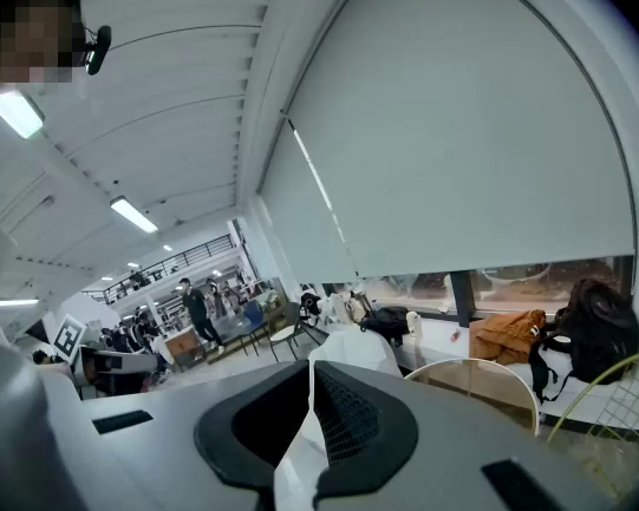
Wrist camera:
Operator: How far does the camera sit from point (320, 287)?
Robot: About 260.1 cm.
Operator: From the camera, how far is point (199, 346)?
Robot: About 288.3 cm.
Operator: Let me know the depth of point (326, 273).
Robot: About 210.9 cm.
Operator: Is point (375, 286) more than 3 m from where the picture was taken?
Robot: No.
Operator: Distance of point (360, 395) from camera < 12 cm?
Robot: Yes.
